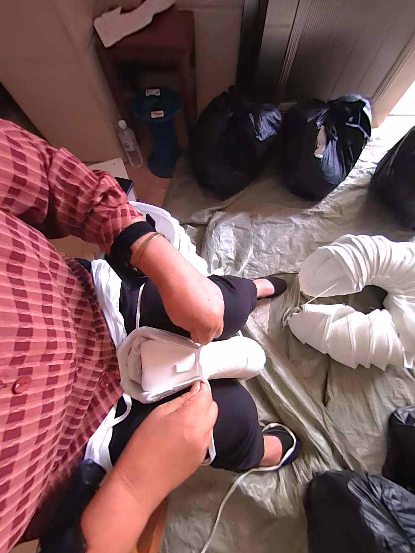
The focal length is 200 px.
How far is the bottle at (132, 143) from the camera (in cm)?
93.8
